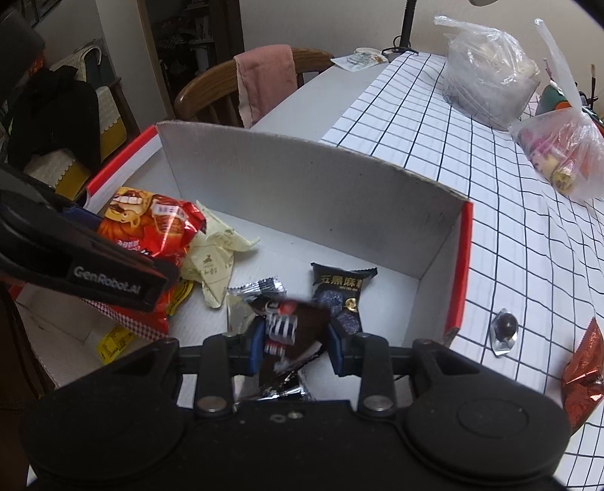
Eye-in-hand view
Between the red bag at <151, 227> and pixel <224, 168>, how far is it? -> about 3.7 inches
Say which is nearer to the lens: the red bag at <151, 227> or the black packet at <340, 291>. -> the red bag
I'd like to know which is nearer the camera: the checked tablecloth at <491, 189> or the dark brown packet at <298, 321>. -> the dark brown packet
between pixel <293, 100> and pixel <224, 168> which is further from camera -> pixel <293, 100>
